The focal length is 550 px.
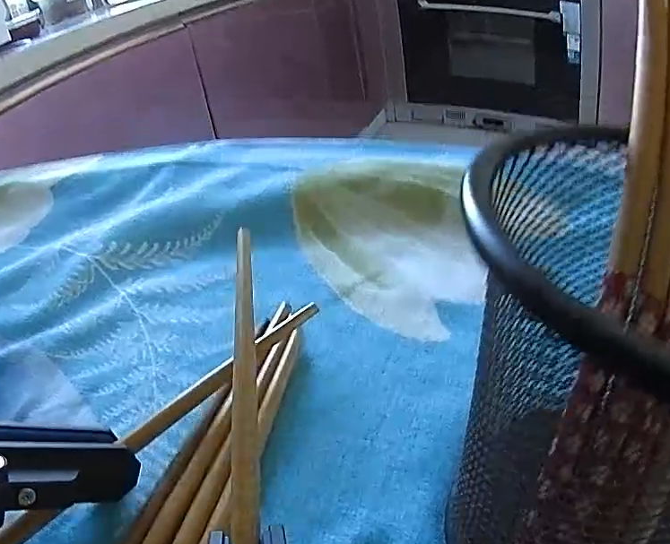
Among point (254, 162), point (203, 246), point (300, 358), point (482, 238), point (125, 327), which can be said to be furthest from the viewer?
point (254, 162)

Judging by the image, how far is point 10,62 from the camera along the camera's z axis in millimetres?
640

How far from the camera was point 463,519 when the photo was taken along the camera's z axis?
124 mm

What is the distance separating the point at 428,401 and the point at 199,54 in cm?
108.2

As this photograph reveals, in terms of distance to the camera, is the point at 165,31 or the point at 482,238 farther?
the point at 165,31

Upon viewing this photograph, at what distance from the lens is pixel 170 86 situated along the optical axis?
3.270 feet

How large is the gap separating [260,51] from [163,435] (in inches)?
51.78

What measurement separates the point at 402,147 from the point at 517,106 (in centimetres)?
212.8

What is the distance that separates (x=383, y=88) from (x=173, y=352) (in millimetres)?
2304

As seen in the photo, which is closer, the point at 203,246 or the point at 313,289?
the point at 313,289

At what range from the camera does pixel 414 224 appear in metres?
0.256

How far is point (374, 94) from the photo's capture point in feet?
7.553

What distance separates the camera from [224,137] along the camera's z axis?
1205 mm

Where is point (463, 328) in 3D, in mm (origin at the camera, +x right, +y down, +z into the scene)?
(47, 19, 199)

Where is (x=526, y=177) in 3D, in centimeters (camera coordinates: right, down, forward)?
(3.9, -2.1, 10.7)

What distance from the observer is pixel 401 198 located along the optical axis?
266mm

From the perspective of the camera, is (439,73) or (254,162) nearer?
(254,162)

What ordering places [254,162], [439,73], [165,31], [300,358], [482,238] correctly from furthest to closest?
[439,73]
[165,31]
[254,162]
[300,358]
[482,238]

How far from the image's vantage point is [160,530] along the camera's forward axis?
0.136 metres

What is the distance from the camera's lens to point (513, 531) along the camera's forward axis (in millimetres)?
105

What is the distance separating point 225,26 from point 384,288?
1123 mm

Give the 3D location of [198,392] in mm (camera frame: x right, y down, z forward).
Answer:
(-45, 40, 176)

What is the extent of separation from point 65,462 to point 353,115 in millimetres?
2049
